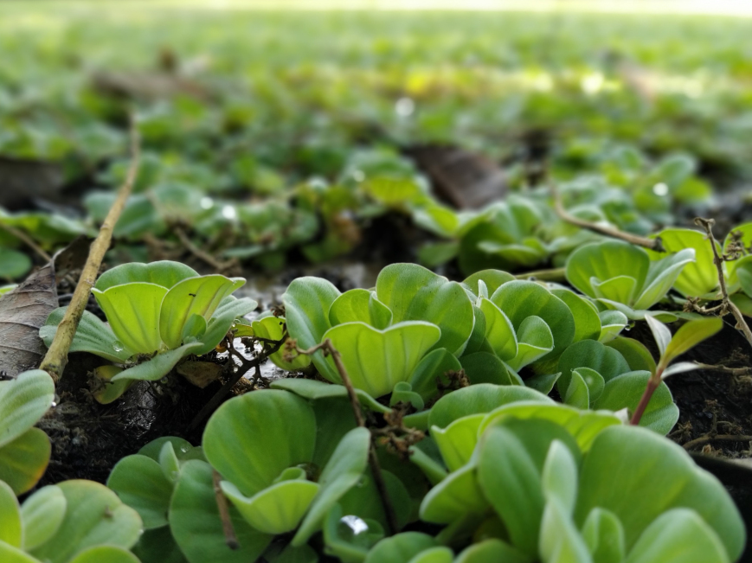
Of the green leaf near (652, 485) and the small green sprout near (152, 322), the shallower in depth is the green leaf.
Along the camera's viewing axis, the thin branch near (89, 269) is 11 inches out.
